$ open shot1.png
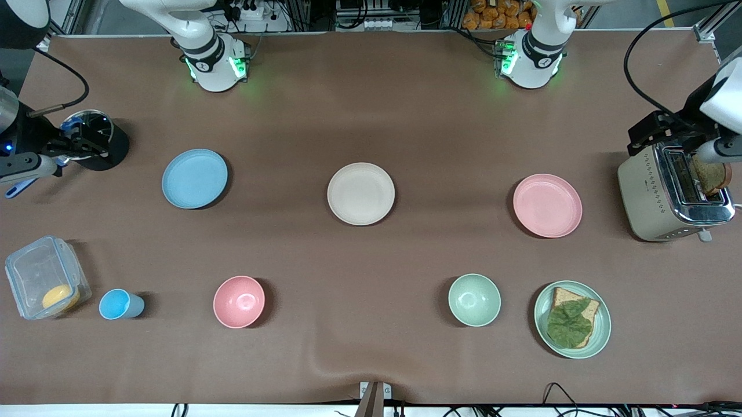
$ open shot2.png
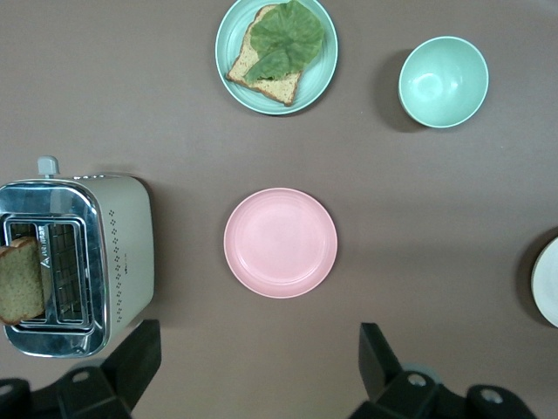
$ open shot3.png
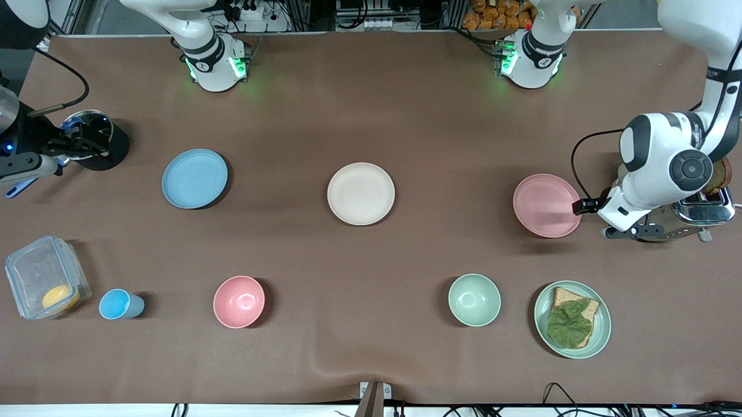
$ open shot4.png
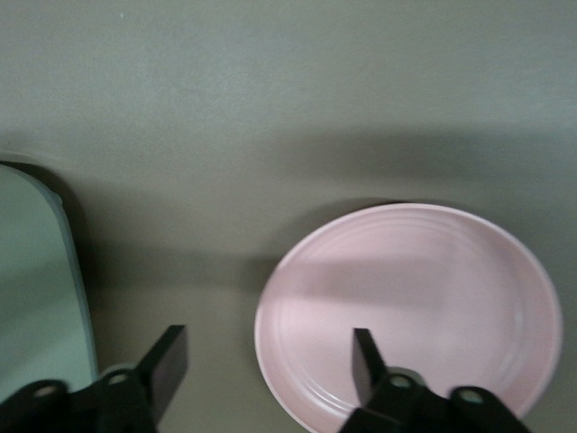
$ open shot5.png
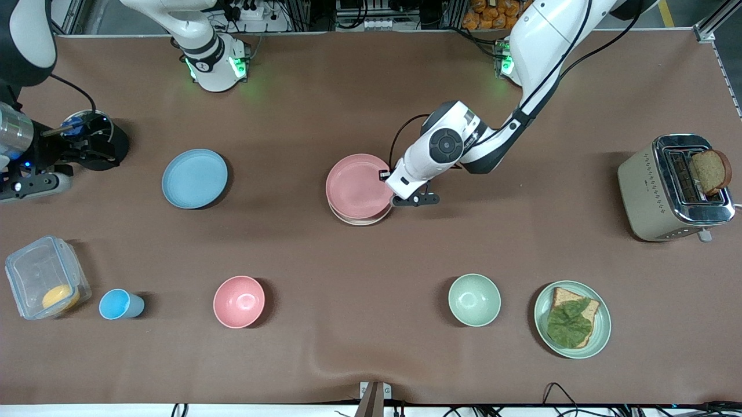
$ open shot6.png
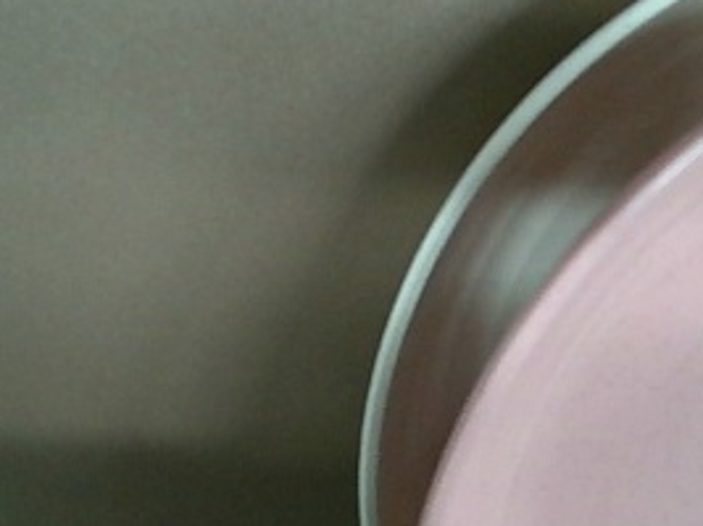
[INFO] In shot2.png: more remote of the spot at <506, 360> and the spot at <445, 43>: the spot at <506, 360>
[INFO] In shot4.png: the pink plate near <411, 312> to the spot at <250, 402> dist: 0.153m
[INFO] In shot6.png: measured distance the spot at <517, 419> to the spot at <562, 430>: 0.009m
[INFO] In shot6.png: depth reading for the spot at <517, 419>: 0.173m
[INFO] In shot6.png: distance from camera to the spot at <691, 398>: 0.180m
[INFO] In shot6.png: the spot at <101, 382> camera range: 0.187m
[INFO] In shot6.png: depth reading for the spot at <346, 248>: 0.184m
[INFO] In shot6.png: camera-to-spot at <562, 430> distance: 0.176m
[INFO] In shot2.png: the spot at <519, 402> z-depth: 0.096m
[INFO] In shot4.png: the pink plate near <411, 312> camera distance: 0.253m
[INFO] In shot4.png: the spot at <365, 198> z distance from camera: 0.236m
